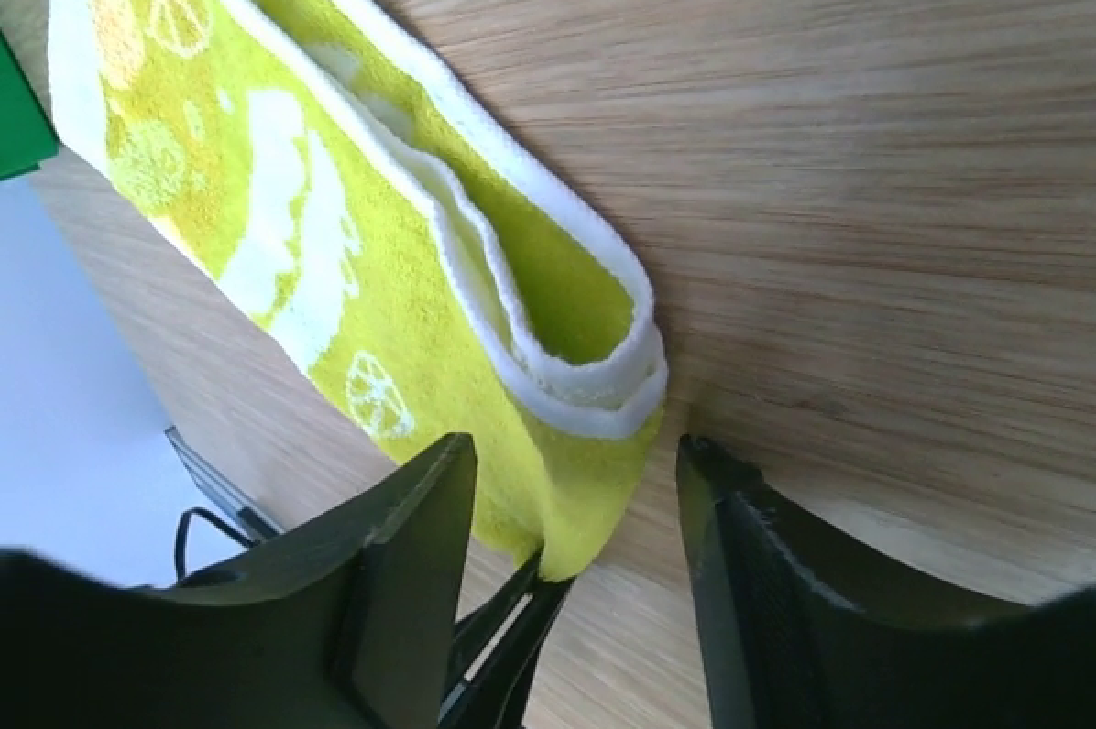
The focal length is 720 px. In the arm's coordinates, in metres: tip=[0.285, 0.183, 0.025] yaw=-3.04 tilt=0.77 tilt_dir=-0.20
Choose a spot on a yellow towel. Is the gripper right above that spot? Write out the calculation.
Yellow towel: at (286, 134)
Going straight down, the gripper lands at: (575, 450)
Gap right in the image: about -0.096 m
Gap up in the image: about 0.043 m
Image right, in the arm's axes = (cos(yaw), sin(yaw)) = (cos(-3.04), sin(-3.04)) = (-0.995, -0.101)
Image up, in the arm's axes = (-sin(yaw), cos(yaw)) = (0.101, -0.995)
Move = gap right * image right + gap up * image up = -0.096 * (-0.995, -0.101) + 0.043 * (0.101, -0.995) = (0.100, -0.033) m
New position = tip + move = (0.285, 0.183) + (0.100, -0.033) = (0.385, 0.150) m
Length of the move = sqrt(0.100^2 + (-0.033)^2) = 0.105 m
Lined up (within 0.02 m)? 0.105 >= 0.02, so no
